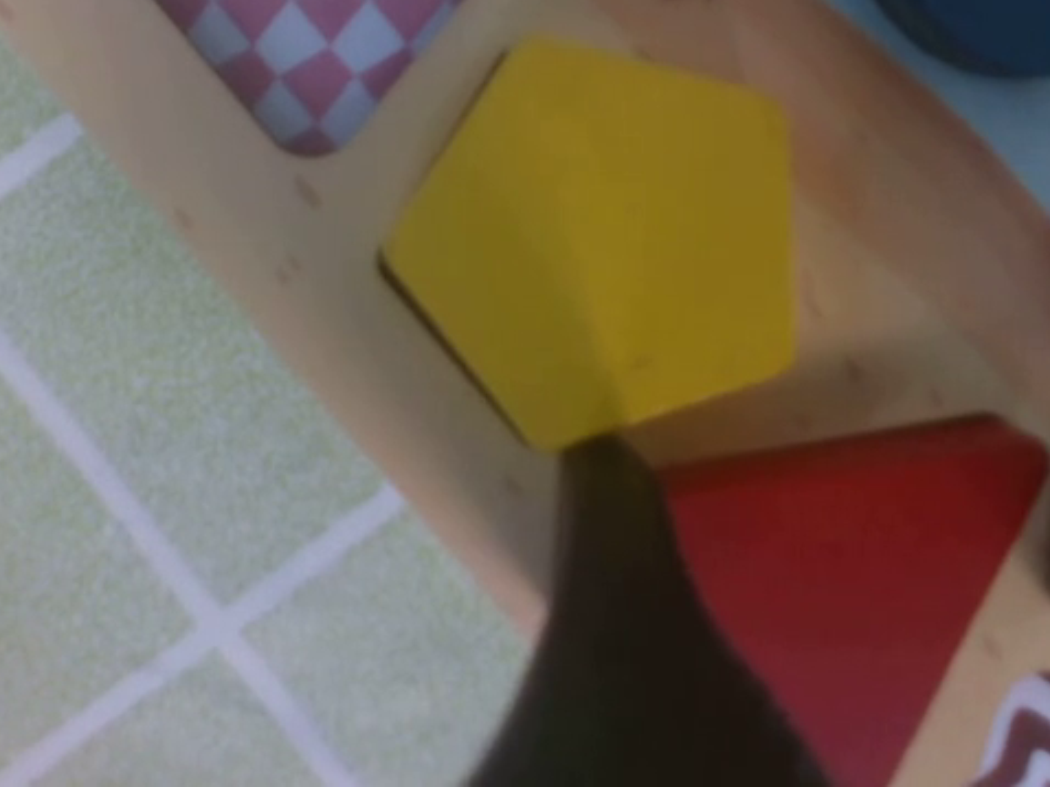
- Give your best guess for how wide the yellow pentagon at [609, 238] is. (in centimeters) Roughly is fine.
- Approximately 4cm.
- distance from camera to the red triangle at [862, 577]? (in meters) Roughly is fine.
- 0.12m from the camera.
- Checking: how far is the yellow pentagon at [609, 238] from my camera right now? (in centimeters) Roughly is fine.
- That's 12cm.
